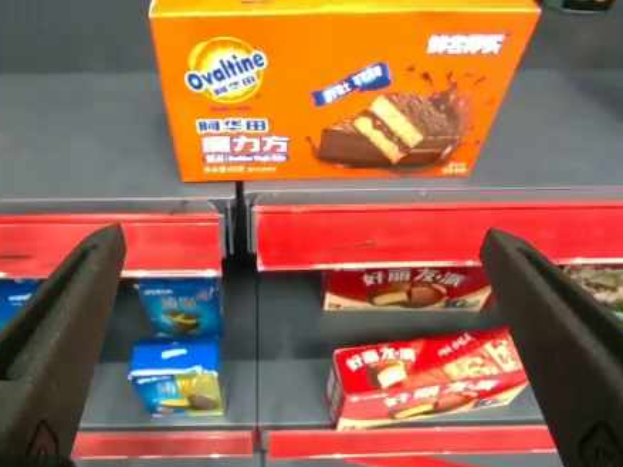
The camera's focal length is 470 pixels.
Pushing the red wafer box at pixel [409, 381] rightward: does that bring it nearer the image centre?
No
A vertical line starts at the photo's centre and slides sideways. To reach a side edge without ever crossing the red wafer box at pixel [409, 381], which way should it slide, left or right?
Left
